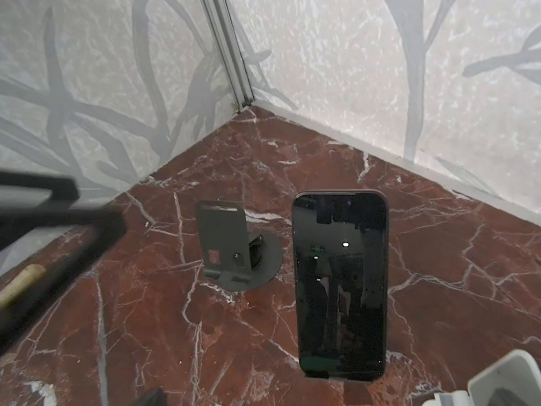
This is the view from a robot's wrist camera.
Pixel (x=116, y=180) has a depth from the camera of 63.9 centimeters.
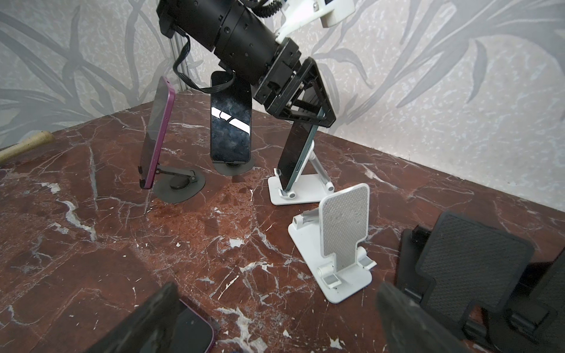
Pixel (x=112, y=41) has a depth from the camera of 56.7 centimeters.
